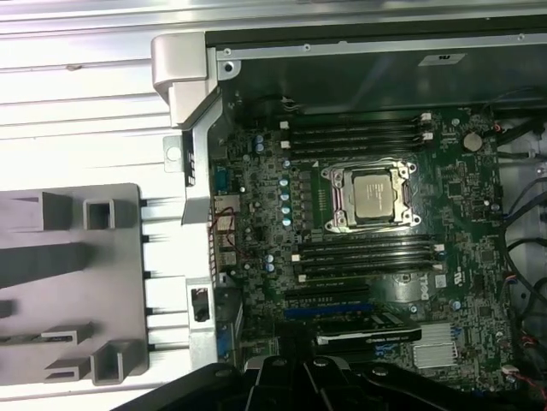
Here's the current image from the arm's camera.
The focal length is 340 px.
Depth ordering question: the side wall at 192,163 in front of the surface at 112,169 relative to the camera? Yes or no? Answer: Yes
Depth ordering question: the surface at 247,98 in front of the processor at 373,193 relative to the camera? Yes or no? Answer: Yes
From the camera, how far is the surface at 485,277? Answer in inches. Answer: 14.1
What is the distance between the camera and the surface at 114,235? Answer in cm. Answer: 36.6
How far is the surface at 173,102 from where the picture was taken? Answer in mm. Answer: 214
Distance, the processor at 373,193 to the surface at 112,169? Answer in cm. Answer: 28.6
